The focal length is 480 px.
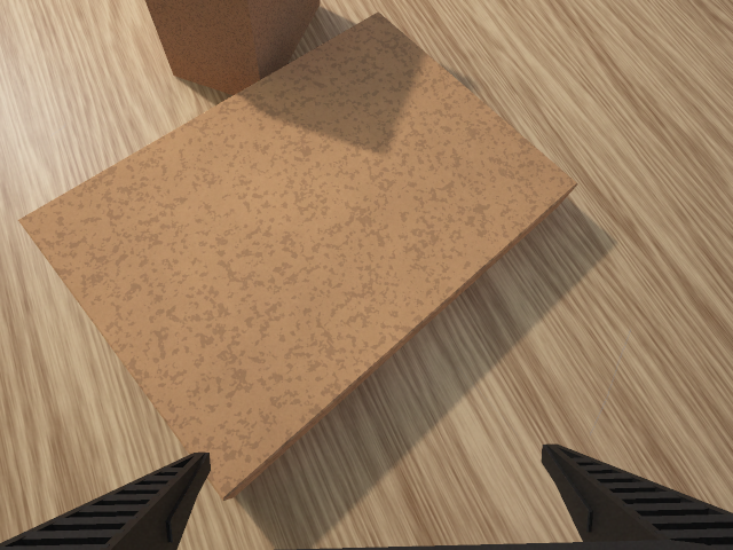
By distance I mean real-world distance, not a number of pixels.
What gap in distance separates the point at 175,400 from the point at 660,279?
0.812 ft

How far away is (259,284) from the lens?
0.685 feet

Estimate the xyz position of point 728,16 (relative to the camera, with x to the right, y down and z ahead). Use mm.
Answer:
(261, -186, 342)

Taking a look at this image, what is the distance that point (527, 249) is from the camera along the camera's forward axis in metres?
0.255

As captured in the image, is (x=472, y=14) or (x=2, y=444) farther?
(x=472, y=14)

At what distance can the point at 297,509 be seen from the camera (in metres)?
0.199

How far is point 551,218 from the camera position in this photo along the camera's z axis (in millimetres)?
264

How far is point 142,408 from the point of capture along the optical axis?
20.9cm

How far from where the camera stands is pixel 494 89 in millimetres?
297

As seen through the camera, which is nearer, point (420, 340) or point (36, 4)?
point (420, 340)

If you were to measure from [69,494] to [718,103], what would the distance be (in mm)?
419

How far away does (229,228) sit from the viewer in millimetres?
218

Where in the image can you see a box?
[294, 240]

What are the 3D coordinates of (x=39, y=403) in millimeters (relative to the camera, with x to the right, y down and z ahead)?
(-142, 56, 206)

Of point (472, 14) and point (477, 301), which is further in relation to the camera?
point (472, 14)

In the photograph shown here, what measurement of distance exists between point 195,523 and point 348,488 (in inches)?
2.51

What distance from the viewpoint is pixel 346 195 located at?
230 mm

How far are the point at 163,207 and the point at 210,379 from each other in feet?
0.275
